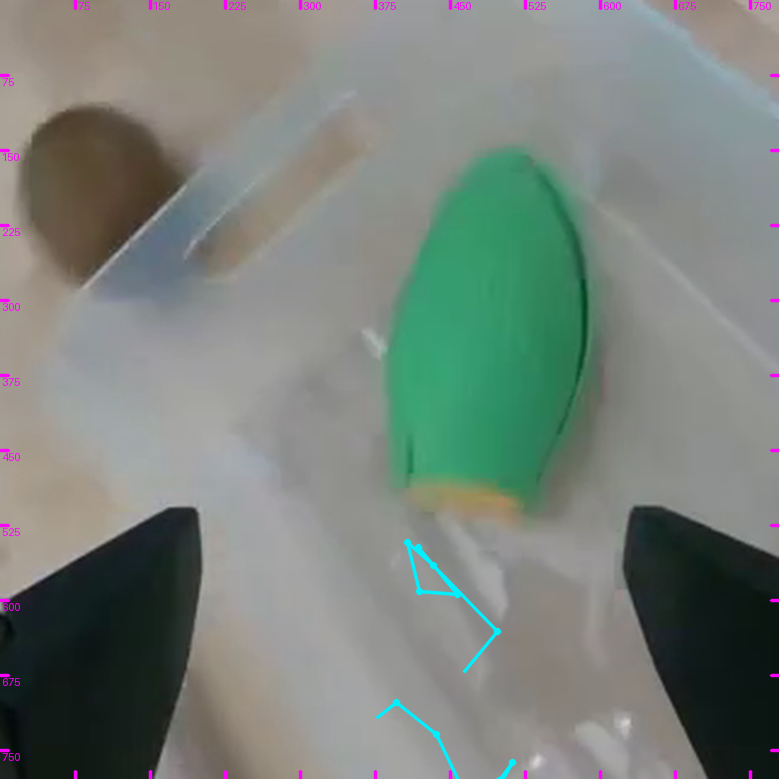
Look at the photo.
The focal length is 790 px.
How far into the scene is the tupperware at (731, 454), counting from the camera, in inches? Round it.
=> 7
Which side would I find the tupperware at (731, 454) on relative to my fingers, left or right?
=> right
